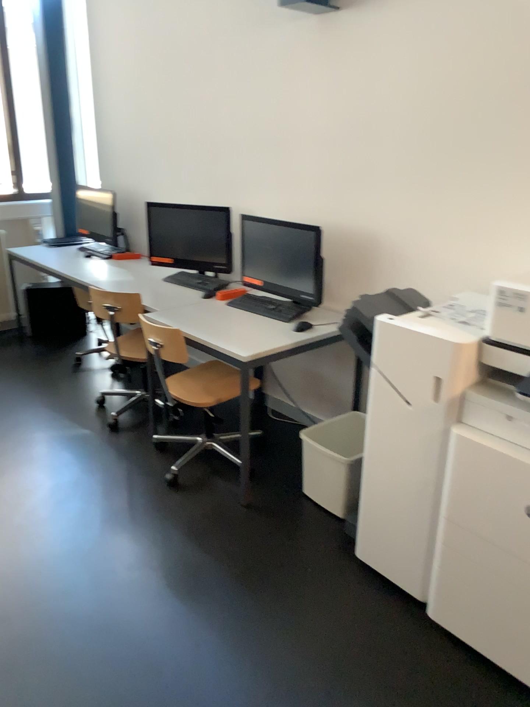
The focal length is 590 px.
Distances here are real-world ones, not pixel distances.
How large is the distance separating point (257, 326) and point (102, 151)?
275 centimetres

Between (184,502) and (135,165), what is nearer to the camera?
(184,502)

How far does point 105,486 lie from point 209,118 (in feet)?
7.24

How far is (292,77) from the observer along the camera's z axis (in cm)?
295

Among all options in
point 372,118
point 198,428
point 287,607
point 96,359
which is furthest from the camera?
point 96,359

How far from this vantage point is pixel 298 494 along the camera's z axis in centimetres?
274

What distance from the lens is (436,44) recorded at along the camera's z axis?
7.64 ft

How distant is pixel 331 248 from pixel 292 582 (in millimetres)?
1613

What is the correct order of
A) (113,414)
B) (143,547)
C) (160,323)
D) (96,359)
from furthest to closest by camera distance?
(96,359) → (113,414) → (160,323) → (143,547)

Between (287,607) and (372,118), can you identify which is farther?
(372,118)

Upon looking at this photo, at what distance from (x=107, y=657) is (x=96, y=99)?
4.18 meters

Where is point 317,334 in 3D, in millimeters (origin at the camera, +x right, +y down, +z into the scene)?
(242, -52, 2641)

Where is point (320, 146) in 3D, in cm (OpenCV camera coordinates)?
(28, -99, 290)

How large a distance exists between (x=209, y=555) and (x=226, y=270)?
1815mm

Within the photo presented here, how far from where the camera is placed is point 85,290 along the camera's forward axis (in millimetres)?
3473

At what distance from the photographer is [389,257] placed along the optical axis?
2727 millimetres

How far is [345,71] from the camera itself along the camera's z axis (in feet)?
8.82

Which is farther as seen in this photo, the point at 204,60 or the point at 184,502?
the point at 204,60

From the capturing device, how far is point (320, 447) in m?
2.59

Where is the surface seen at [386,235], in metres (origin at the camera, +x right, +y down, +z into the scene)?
(0.57, -0.52, 2.72)

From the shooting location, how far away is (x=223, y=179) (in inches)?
139

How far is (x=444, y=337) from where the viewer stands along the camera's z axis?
5.81ft

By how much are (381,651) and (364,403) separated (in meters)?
1.24
